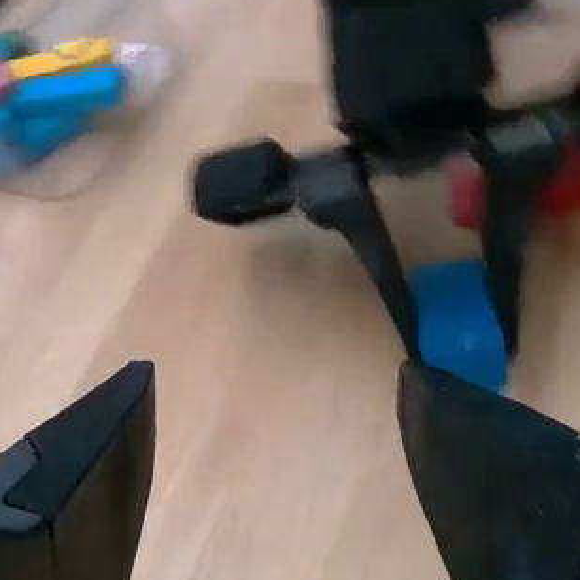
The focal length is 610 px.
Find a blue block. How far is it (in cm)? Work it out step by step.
Pixel: (463, 348)
Endpoints: (420, 337), (496, 320)
Size in pixels = √((496 - 420)² + (337 - 320)²) = 78 px
Real size ≈ 3.0 cm
Distance from the camera = focal length · real size / size in pixels = 610 · 3.0 / 78 = 23.5 cm
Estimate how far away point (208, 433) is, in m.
0.269
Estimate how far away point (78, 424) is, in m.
0.079
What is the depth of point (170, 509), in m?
0.255
